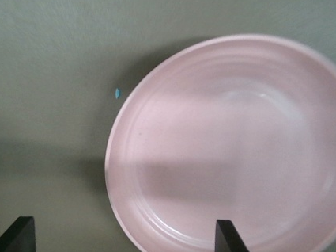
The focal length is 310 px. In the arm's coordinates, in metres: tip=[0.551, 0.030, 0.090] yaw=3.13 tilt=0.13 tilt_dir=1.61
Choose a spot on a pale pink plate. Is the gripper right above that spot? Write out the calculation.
Pale pink plate: pixel (241, 157)
Spot straight below the gripper: (131, 170)
Error right in the image: about 0.094 m
Error up in the image: about 0.008 m
Image right, in the arm's axes = (cos(yaw), sin(yaw)) = (cos(3.13), sin(3.13)) = (-1.000, 0.012)
Image up, in the arm's axes = (-sin(yaw), cos(yaw)) = (-0.012, -1.000)
Move = error right * image right + error up * image up = 0.094 * (-1.000, 0.012) + 0.008 * (-0.012, -1.000) = (-0.094, -0.007) m
Target = tip + move = (0.551, 0.030) + (-0.094, -0.007) = (0.457, 0.023) m
Distance to move = sqrt((-0.094)^2 + (-0.007)^2) = 0.094 m
Lined up (within 0.02 m)? 0.094 >= 0.02, so no
